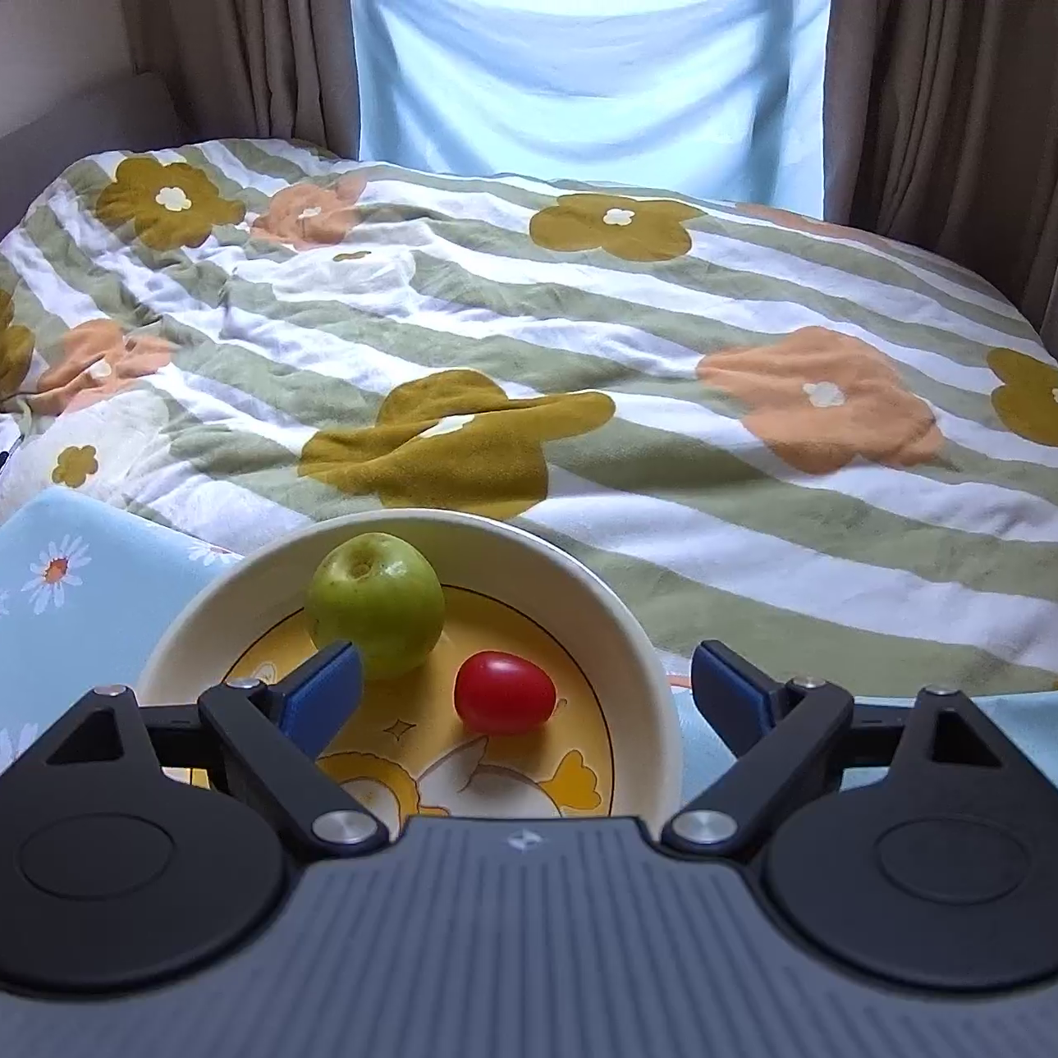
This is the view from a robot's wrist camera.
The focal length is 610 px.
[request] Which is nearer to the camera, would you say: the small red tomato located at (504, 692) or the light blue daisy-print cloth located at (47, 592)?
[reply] small red tomato
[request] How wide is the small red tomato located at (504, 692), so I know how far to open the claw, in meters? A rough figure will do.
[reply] 0.04
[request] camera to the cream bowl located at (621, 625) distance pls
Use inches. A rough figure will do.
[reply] 8
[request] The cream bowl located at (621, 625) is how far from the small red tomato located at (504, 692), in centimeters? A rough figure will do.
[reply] 5
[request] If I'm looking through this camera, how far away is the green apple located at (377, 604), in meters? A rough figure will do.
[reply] 0.20
